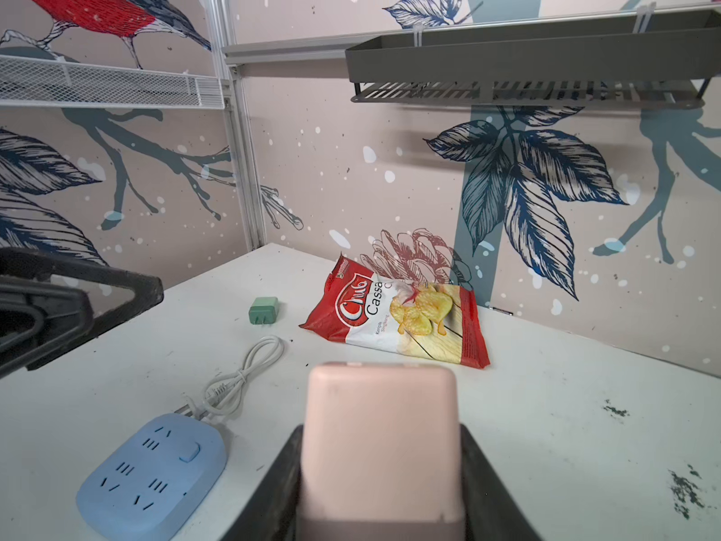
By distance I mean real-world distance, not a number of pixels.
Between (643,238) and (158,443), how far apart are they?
678mm

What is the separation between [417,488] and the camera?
71 millimetres

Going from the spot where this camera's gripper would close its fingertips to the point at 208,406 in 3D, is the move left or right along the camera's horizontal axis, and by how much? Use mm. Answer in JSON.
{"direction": "left", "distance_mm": 195}

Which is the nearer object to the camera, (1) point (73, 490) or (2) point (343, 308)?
(1) point (73, 490)

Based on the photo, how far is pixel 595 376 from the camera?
41.9 centimetres

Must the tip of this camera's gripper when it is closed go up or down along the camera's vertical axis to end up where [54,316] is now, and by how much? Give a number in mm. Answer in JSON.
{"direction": "up", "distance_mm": 33}

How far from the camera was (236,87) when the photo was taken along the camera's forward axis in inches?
28.67

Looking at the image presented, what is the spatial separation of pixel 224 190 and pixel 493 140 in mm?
636

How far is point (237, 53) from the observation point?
66.6 centimetres

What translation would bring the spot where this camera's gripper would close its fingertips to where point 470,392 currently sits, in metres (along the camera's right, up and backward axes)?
(0.145, -0.105, -0.310)

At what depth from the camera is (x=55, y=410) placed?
1.324 feet

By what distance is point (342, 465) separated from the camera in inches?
2.91

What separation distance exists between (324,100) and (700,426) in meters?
0.77

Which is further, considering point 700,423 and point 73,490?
point 700,423

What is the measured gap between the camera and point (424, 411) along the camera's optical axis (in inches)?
2.99

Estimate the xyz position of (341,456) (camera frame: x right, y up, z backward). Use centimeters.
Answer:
(-0.4, -4.2, -7.4)

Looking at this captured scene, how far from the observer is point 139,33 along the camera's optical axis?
57.8 cm

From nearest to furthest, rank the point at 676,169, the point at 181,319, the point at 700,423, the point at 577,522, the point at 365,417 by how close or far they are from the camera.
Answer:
the point at 365,417 → the point at 577,522 → the point at 700,423 → the point at 676,169 → the point at 181,319

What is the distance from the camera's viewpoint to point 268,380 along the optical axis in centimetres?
43.3

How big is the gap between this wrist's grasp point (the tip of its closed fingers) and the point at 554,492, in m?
0.32

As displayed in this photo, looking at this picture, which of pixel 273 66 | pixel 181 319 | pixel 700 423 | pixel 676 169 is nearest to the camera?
pixel 700 423

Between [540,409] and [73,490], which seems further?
[540,409]

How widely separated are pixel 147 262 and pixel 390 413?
76.0 cm

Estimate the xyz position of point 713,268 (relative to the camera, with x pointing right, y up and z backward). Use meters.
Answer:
(0.505, 0.003, -0.398)

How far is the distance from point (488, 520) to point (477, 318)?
488 millimetres

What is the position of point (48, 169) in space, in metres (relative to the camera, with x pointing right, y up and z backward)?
(-0.505, 0.154, -0.529)

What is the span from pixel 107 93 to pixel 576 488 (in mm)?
840
